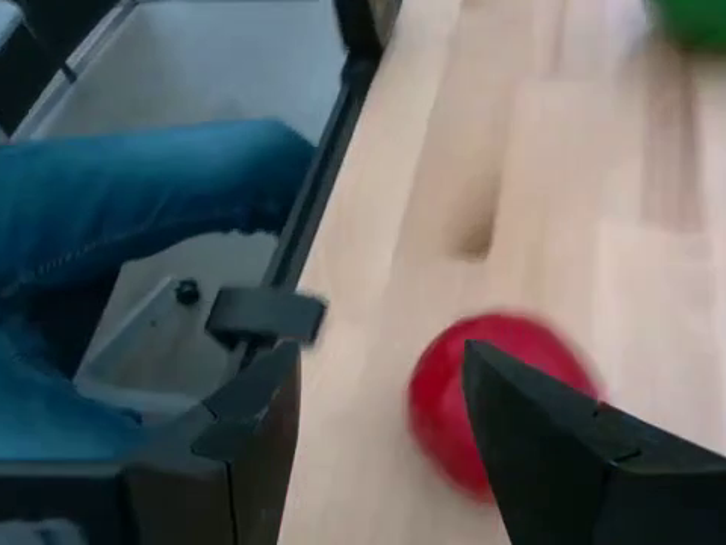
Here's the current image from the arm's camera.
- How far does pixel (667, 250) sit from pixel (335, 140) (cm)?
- 18.7 centimetres
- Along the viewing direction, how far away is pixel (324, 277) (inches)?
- 9.9 inches
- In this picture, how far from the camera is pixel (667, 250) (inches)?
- 9.0 inches
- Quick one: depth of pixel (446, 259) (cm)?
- 24.5 centimetres
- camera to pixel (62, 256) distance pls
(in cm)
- 44.4 centimetres
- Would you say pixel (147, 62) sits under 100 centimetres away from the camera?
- no
